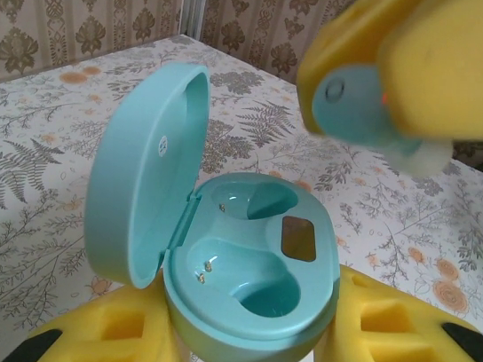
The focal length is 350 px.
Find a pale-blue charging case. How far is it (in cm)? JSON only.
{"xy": [224, 253], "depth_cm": 7.9}
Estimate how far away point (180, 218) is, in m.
0.088
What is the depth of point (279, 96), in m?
0.682
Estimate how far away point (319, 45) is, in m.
0.081
